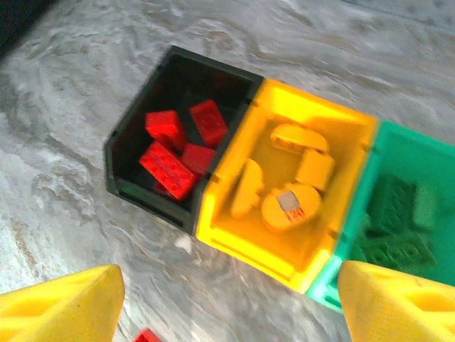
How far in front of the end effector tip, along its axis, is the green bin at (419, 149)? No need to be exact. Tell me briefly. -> Roughly 0.18 m.
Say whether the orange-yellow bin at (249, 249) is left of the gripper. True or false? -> false
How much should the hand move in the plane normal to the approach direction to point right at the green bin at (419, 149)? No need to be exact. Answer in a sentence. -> It's 0.18 m to the right and 0.02 m down in the gripper's frame.
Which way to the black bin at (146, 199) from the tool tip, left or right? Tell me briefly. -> I'd say left.
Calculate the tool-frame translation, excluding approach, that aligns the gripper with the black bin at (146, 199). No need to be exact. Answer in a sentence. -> Move the gripper 0.09 m to the left and 0.09 m down.
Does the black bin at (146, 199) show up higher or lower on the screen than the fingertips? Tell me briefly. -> In the image, the black bin at (146, 199) appears higher than the fingertips.
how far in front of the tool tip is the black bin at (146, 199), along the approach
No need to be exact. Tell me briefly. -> 0.20 m more.
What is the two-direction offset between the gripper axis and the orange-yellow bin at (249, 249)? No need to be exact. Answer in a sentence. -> Move the gripper 0.02 m to the right and 0.12 m down.
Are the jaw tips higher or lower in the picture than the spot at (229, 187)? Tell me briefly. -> The jaw tips are lower in the picture.
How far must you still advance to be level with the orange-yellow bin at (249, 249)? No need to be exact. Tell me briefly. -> 0.15 m more.
